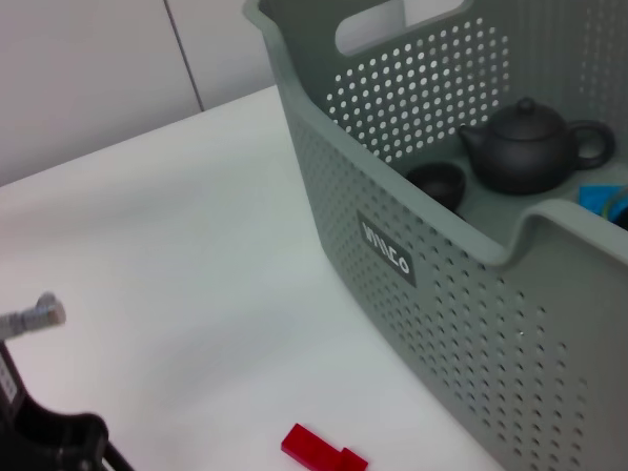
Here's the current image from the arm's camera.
Depth check: which is nearer the camera, point <137, 128> or point <526, 232>? point <526, 232>
How far off is point <343, 316> from whoever took this picture? In cm, please. 44.1
Distance between point <526, 232> and point <493, 86> please
In cm, please. 35.2
